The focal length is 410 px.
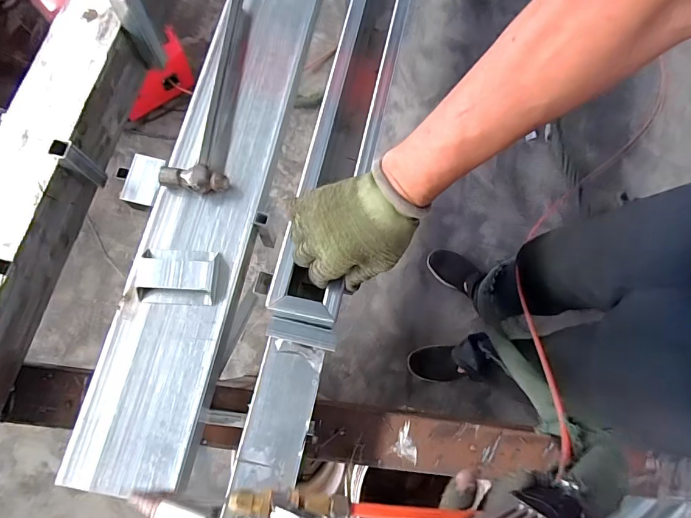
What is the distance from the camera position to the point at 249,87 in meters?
0.657

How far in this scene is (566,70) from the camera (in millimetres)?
298

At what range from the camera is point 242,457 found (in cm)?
50.2

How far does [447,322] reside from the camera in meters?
1.338

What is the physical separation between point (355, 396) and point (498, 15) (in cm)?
156.2

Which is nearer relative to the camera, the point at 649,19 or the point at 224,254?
the point at 649,19

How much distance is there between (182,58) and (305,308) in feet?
3.815

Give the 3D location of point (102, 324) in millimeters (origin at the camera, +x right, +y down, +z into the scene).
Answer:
(-715, 196, 1210)

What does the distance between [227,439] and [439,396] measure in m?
0.855

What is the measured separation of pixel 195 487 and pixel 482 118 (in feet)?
3.852

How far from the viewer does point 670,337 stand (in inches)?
18.96

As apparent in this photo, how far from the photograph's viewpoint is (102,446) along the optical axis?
1.694 feet

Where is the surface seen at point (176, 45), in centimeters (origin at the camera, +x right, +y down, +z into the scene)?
(-50.6, -64.2, 123.4)

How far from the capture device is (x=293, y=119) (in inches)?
55.92

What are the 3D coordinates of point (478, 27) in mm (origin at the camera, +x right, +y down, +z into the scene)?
(521, -906, 1585)

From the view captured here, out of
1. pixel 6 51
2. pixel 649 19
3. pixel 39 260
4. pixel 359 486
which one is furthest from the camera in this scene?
pixel 6 51

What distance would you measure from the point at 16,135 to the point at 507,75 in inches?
24.84

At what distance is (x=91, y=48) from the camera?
60.8 centimetres

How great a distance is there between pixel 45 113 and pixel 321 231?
0.465 metres

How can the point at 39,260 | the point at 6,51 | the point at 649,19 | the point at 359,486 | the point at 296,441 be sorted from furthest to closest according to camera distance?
the point at 6,51
the point at 359,486
the point at 39,260
the point at 296,441
the point at 649,19

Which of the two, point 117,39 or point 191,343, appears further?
point 117,39

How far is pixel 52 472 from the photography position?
1.107 m

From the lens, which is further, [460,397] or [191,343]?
[460,397]
